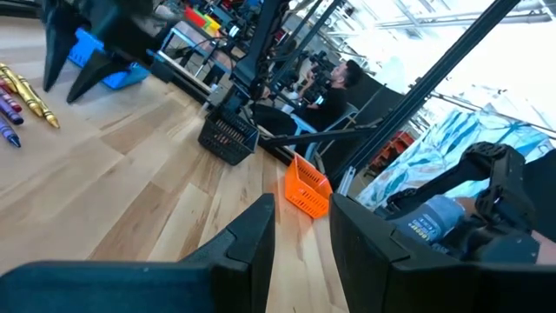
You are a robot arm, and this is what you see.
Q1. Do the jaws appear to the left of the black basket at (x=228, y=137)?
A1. No.

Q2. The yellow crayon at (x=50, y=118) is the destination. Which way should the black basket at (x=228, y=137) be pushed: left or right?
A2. Left.

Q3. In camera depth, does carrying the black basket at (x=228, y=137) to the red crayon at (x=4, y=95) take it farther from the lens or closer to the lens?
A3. Closer.

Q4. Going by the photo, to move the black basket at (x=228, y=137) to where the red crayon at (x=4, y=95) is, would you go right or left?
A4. Left.

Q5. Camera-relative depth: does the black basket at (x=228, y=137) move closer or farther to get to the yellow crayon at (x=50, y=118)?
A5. Closer.

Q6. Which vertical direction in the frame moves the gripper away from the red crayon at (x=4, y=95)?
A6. Down.

